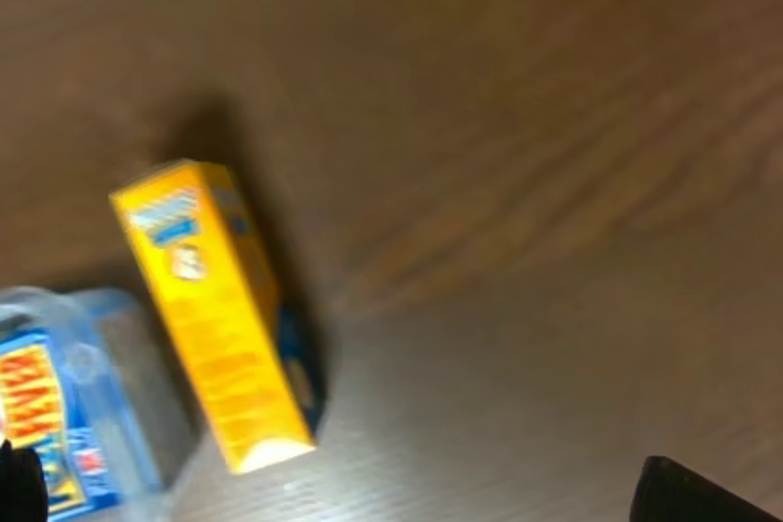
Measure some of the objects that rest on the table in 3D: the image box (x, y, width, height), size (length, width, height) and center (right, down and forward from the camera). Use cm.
- yellow box: [112, 161, 211, 312], [14.1, 4.9, 5.8], [-7.7, 2.4, 29.0] cm

